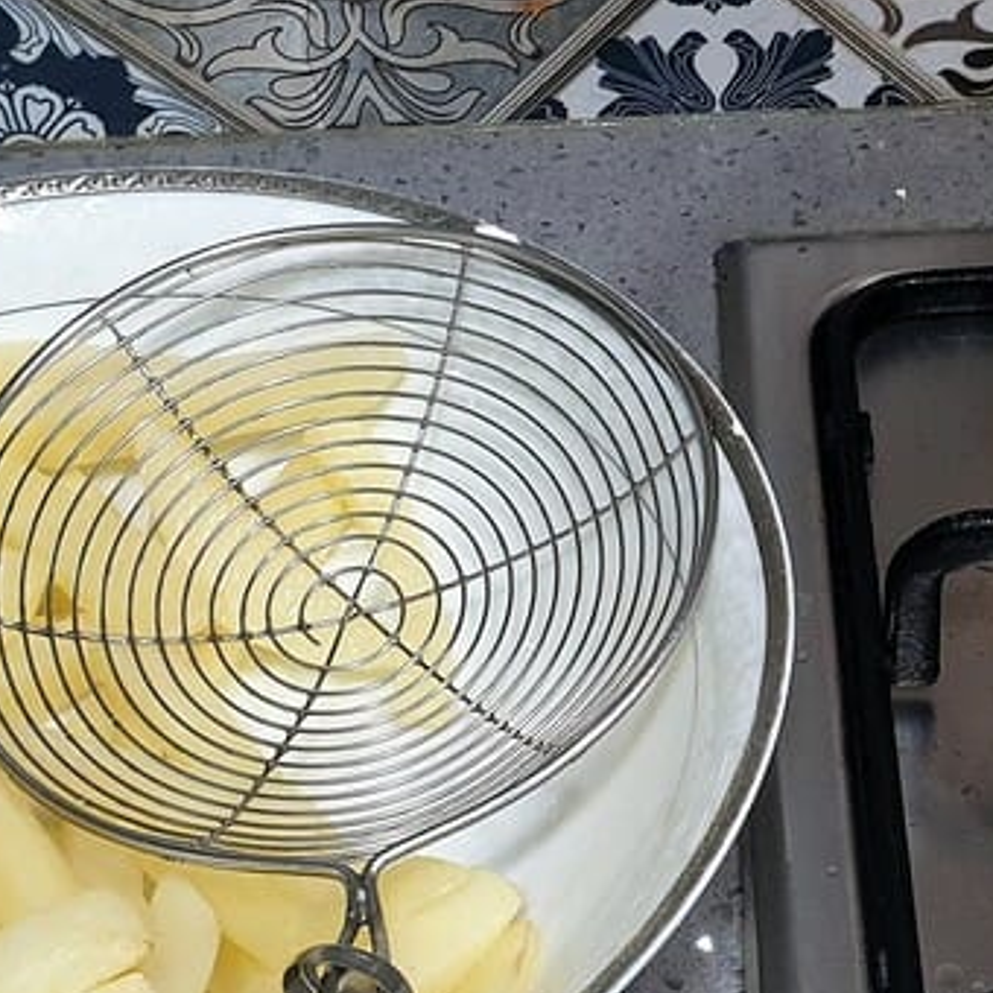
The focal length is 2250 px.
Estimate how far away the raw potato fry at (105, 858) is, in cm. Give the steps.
Opposite edges: (53, 827), (143, 906)
Real span ~ 3.3 cm
Span in the image = sqrt((143 - 53)**2 + (906 - 827)**2) = 120 px
Depth = focal length * real span / span in the image = 2250 * 3.3 / 120 = 61.9 cm
